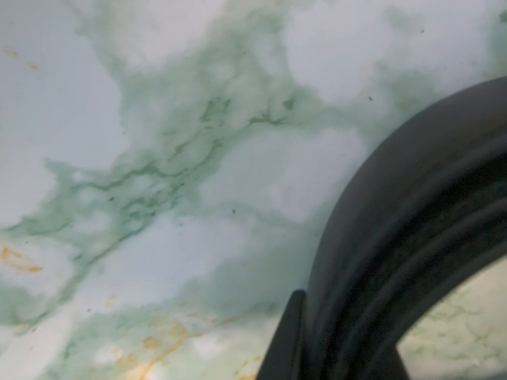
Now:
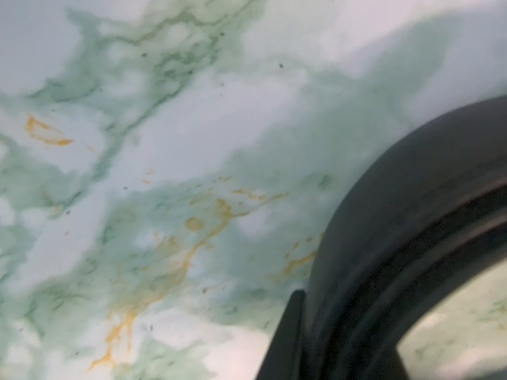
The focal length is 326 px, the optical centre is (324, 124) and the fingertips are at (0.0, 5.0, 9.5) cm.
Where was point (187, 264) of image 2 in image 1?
[143, 378]
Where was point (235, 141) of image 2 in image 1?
[191, 272]
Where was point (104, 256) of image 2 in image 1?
[65, 370]
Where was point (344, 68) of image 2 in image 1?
[289, 215]
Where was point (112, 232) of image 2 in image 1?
[74, 348]
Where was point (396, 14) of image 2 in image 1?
[334, 173]
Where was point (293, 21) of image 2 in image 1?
[244, 175]
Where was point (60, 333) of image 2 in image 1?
out of view
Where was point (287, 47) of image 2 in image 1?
[239, 196]
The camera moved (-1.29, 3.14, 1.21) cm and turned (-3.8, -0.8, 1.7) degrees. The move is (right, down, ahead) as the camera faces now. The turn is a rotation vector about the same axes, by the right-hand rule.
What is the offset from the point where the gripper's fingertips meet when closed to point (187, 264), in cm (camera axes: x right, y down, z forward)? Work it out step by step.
Match in image 1: (143, 378)
Lens distortion: small
Corrected for the turn = (143, 378) rotated by (3.8, 0.8, -1.7) degrees = (164, 348)
Parallax in y = 348 - 264 = 84 px
Pixels from centre = 348 - 124 = 224 px
Depth = (focal length × move down - pixels from centre × move ahead) / parallax = (326 × 3.14 - 224 × 1.21) / 84 = (1023.64 - 271.04) / 84 = 752.6 / 84 = 9.0 cm
Right of the camera ≈ -3.8 cm
Down from the camera ≈ 3.6 cm
Offset = (right, down, depth) - fingertips = (-3.8, 3.6, 9.0) - (0.0, 5.0, 9.5) = (-3.8, -1.4, -0.5) cm
Between the fingers? maybe
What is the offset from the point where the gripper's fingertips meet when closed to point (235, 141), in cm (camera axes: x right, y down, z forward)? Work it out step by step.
Match in image 1: (191, 272)
Lens distortion: small, but non-square pixels can throw off triangulation
Depth by eye ≈ 8.7 cm
Right of the camera = (x - centre x) × depth / focal length = (235 - 324) × 8.7 / 326 = -2.4 cm
Down from the camera = (y - centre y) × depth / focal length = (141 - 124) × 8.7 / 326 = 0.5 cm
Offset = (right, down, depth) - fingertips = (-2.4, 0.5, 8.7) - (0.0, 5.0, 9.5) = (-2.4, -4.5, -0.8) cm
Between the fingers? no
